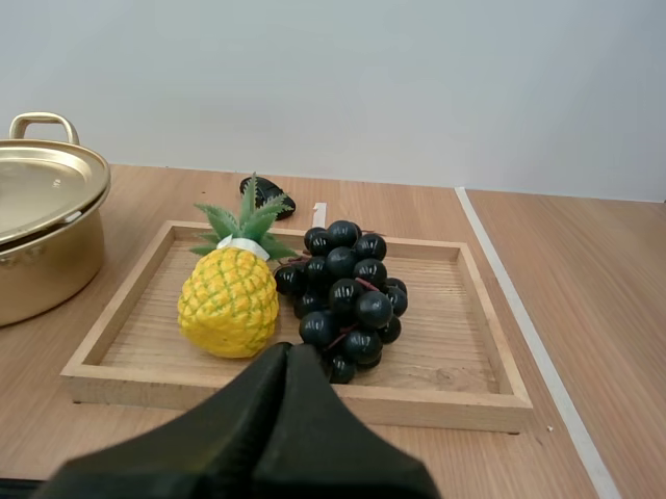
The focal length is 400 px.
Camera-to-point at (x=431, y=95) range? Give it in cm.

About 42.3cm.

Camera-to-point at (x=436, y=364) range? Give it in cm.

About 26.2cm.

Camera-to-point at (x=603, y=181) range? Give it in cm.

About 47.6cm.

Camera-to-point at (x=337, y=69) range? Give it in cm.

About 40.9cm.

